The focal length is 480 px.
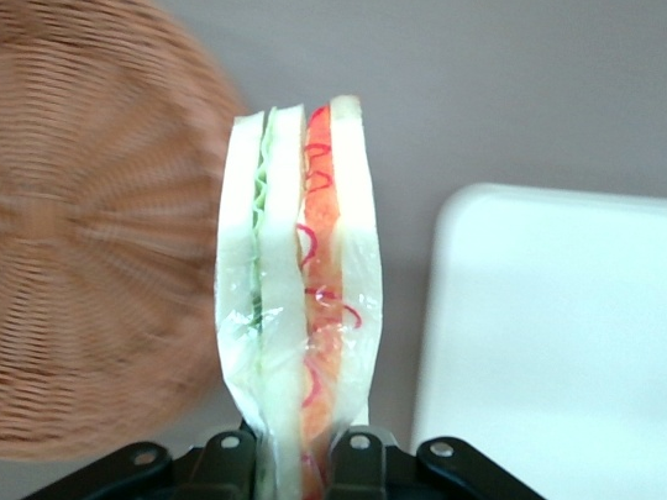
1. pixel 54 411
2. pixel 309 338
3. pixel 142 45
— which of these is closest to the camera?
pixel 309 338

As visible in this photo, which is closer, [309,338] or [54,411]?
[309,338]

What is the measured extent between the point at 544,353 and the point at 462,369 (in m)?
0.062

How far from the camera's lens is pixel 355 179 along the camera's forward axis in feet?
0.435

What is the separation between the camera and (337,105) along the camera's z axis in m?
0.148

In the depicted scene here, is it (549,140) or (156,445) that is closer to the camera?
(156,445)

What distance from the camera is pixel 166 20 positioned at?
0.846 ft

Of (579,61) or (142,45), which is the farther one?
(579,61)

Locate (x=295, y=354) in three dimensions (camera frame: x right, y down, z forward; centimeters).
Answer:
(-0.9, 2.6, 12.0)

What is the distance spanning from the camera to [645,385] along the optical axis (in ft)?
1.188

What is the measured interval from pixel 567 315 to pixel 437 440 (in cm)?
27.6

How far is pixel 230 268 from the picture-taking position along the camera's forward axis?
0.416 feet

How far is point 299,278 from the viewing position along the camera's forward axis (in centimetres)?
12.3

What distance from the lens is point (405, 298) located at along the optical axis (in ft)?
1.135

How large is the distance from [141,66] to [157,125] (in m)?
0.036

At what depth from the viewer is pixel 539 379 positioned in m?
0.357

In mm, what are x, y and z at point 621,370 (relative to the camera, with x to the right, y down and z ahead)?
(218, 92, 359)

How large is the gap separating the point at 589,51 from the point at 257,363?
0.329 m

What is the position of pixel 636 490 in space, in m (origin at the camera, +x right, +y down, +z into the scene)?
(0.239, 0.190, 0.374)

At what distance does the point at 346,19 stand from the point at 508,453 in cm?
33.7

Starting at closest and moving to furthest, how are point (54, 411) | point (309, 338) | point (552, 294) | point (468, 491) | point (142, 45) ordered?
point (468, 491)
point (309, 338)
point (142, 45)
point (54, 411)
point (552, 294)

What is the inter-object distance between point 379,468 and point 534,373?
0.952ft

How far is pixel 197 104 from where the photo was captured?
27.8 cm
